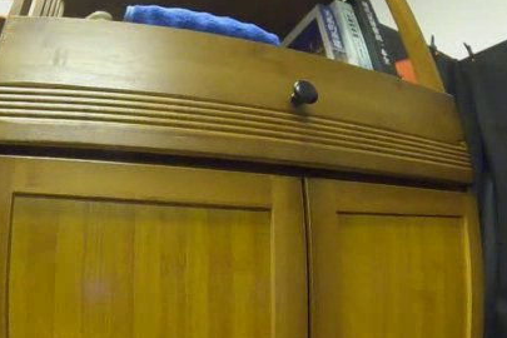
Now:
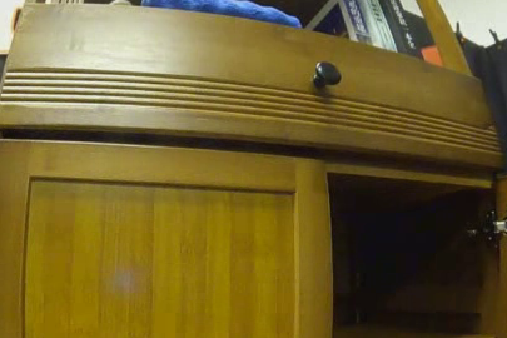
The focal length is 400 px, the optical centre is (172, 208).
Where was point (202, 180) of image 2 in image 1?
[181, 197]
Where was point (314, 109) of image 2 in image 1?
[291, 127]
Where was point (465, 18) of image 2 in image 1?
[439, 31]
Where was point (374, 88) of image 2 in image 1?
[350, 106]
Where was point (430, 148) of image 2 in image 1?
[402, 164]
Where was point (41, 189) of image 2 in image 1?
[24, 204]
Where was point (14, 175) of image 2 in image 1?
out of view
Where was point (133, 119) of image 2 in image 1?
[115, 136]
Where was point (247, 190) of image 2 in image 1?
[224, 207]
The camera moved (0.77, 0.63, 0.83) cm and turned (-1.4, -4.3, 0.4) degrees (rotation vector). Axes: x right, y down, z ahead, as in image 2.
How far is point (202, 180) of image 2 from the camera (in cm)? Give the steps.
Match in image 1: (181, 197)
Lens distortion: small
With the camera's turn undone = (181, 197) rotated by (1.4, 4.3, -0.4) degrees = (211, 187)
Disparity in x = 211 - 202 = 9 px, too small to triangulate
Estimated depth ≈ 29.4 cm
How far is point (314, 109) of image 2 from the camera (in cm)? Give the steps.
Match in image 1: (291, 127)
Lens distortion: too large to triangulate
Estimated depth ≈ 32.7 cm
